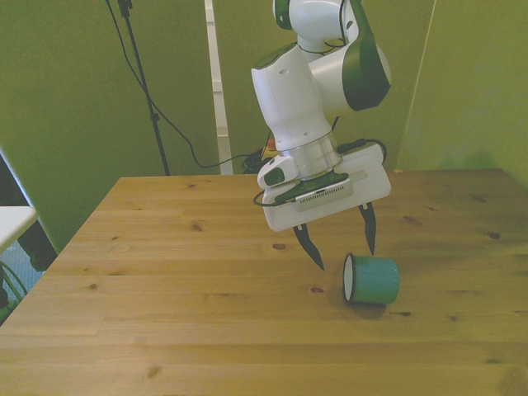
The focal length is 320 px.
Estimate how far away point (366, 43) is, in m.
0.46
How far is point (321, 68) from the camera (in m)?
0.48
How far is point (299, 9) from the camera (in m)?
0.60
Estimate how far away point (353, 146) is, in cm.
48.1
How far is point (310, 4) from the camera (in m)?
0.59
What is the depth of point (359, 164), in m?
0.48
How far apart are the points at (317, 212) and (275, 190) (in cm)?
7.5
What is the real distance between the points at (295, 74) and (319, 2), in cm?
24.9
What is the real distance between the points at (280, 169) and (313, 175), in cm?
5.0
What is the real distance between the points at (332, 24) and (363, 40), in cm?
15.5
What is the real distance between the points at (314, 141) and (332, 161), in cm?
4.1
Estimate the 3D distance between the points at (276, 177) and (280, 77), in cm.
14.1
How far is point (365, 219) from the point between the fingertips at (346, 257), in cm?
8.3
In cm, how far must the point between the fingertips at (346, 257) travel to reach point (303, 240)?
8.3
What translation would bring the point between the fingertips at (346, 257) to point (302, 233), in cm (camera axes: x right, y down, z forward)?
-7.7, -4.3, -2.0
